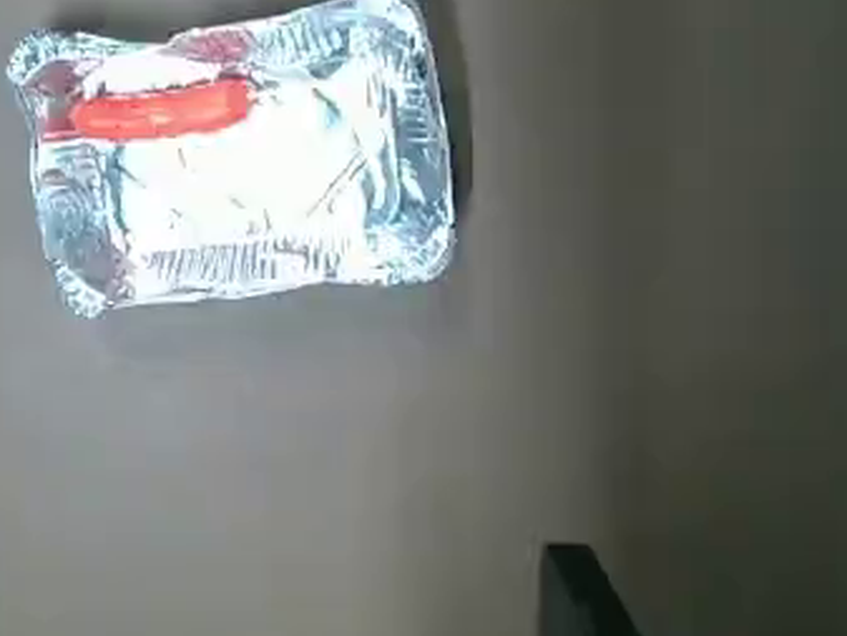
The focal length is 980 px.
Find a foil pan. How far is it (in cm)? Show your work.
Location: (265, 154)
Edges: (33, 187), (443, 125)
Apparent span = √((443 − 33)² + (187 − 125)²) = 415 px
True span ≈ 22.6 cm
Depth = focal length × true span ÷ apparent span = 980 × 22.6 ÷ 415 = 53.4 cm
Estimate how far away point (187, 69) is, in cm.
52.0
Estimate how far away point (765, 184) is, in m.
0.55
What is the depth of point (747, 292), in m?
0.56
